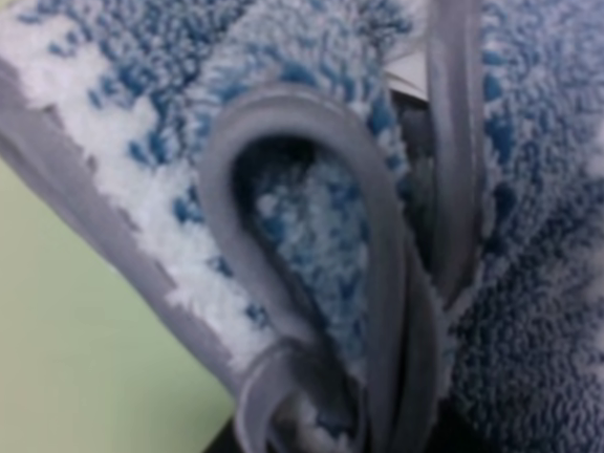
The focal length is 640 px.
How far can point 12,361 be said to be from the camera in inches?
7.52

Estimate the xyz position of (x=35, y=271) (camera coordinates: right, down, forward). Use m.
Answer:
(-0.078, 0.013, 0.188)

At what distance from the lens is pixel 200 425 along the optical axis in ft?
0.654

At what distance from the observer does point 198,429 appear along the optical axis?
19.9 centimetres

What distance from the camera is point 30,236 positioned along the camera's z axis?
0.609 ft

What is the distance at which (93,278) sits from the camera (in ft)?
0.618

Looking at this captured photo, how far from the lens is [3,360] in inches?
7.52

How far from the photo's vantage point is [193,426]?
0.199 metres

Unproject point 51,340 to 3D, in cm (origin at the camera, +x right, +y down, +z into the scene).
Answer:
(-7.4, 3.4, 19.1)

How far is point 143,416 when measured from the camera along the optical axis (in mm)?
197
